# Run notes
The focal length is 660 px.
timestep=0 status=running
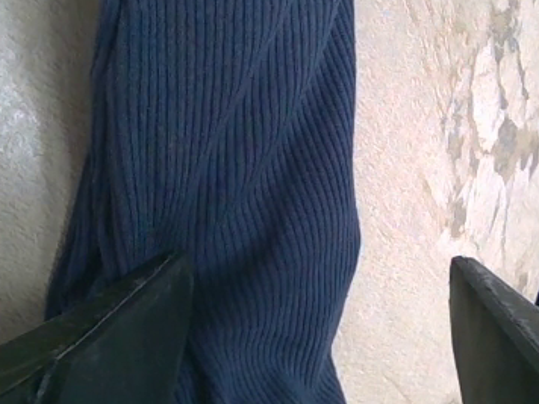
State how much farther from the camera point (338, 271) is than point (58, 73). 0.035 m
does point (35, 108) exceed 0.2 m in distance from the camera no
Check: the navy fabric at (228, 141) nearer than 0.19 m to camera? yes
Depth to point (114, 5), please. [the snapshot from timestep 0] 0.122 m
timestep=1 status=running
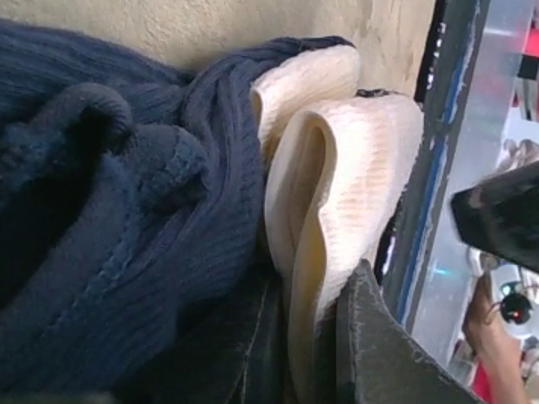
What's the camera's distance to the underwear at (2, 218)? 0.078 m
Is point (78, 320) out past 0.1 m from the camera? no
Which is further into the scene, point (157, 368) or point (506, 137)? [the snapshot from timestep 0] point (506, 137)
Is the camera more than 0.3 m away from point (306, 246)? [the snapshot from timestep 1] no
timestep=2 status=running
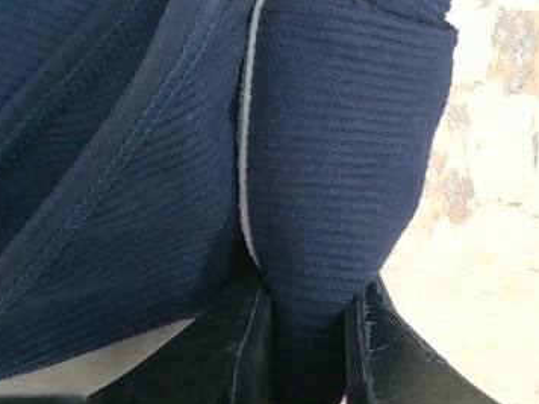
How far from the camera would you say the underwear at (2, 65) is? 0.116 m
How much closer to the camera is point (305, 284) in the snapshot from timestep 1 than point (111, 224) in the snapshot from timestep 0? 0.021 m
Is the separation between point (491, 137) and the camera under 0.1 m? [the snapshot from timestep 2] no
